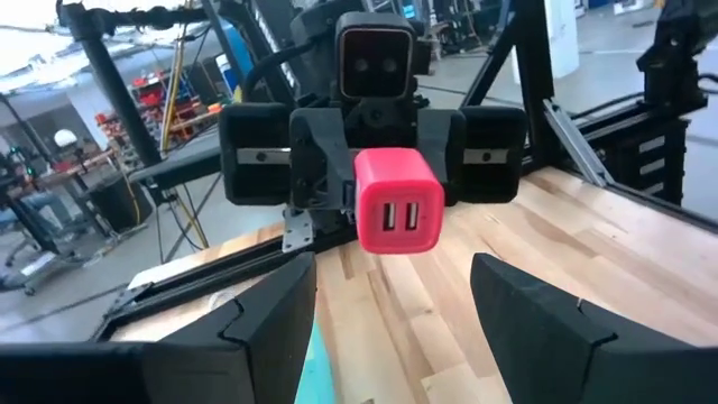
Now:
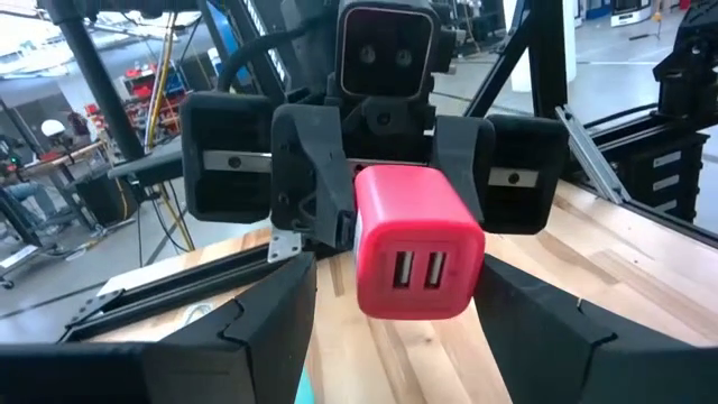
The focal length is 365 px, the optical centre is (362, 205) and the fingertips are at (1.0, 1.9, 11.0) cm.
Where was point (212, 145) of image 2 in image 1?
[244, 144]
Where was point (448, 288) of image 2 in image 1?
[422, 229]
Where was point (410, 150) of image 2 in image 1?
[399, 139]
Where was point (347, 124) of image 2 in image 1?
[348, 120]
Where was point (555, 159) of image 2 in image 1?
[520, 139]
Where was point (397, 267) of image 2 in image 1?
[385, 215]
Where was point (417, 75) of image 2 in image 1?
[402, 79]
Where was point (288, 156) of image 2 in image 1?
[304, 149]
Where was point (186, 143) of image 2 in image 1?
[224, 143]
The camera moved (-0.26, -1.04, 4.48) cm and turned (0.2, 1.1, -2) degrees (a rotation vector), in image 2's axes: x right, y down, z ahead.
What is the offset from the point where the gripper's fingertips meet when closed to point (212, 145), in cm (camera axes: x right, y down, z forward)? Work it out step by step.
Same point in image 1: (244, 144)
Lens distortion: small
Corrected for the turn = (244, 144) rotated by (-0.2, -1.1, 2) degrees = (238, 141)
Disparity in x = 238 - 212 = 26 px
Pixels from centre = 238 - 362 = -124 px
Depth = (focal length * move right - pixels from centre * move ahead) / disparity = (365 * (-0.26) - (-124) * 4.48) / 26 = (-94.9 - (-555.52)) / 26 = 460.62 / 26 = 17.7 cm
Right of the camera = (x - centre x) * depth / focal length = (212 - 362) * 17.7 / 365 = -7.3 cm
Down from the camera = (y - centre y) * depth / focal length = (145 - 205) * 17.7 / 365 = -2.9 cm
From the fingertips = (right, down, depth) - fingertips = (-7.3, -2.9, 17.7) - (1.0, 1.9, 11.0) = (-8.3, -4.8, 6.7) cm
Would closing now pinch that exact spot? no
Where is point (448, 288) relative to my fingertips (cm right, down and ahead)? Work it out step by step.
Same point in image 1: (422, 229)
Lens distortion: small
Corrected for the turn = (422, 229) rotated by (-0.2, -1.1, 2) degrees = (414, 232)
Disparity in y = 232 - 288 = -56 px
Pixels from centre = 232 - 205 = 27 px
Depth = (focal length * move down - pixels from centre * move ahead) / disparity = (365 * (-1.04) - 27 * 4.48) / (-56) = (-379.6 - 120.96) / (-56) = -500.56 / (-56) = 8.9 cm
Right of the camera = (x - centre x) * depth / focal length = (448 - 362) * 8.9 / 365 = 2.1 cm
Down from the camera = (y - centre y) * depth / focal length = (288 - 205) * 8.9 / 365 = 2.0 cm
From the fingertips = (right, down, depth) - fingertips = (2.1, 2.0, 8.9) - (1.0, 1.9, 11.0) = (1.1, 0.1, -2.1) cm
Would closing now pinch that exact spot? yes
